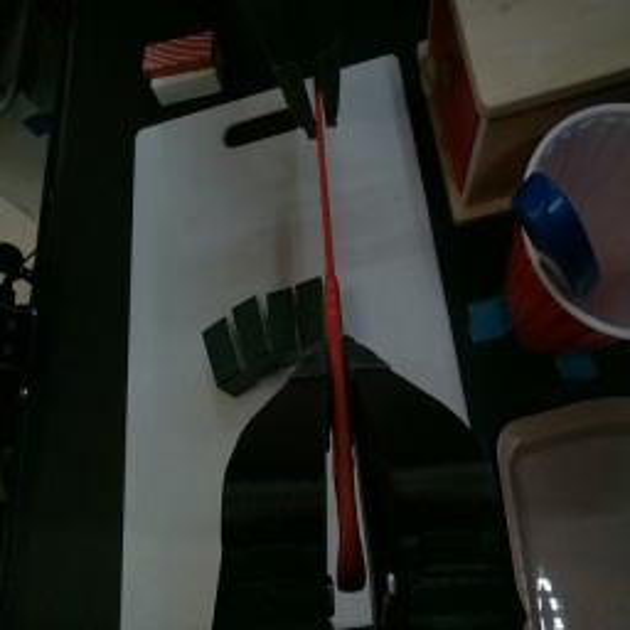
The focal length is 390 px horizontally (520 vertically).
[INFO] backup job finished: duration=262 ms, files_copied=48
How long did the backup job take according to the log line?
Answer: 262 ms
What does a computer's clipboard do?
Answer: It temporarily holds copied or cut content so you can paste it somewhere else.
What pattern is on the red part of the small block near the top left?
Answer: Thin white stripes
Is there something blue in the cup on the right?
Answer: Yes, there is.
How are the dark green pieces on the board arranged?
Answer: They are lined up side by side in a slightly curved row.
Tell me the depth offset from point [89, 510] to point [57, 294]. [m] No need to be exact.
Answer: 0.06 m
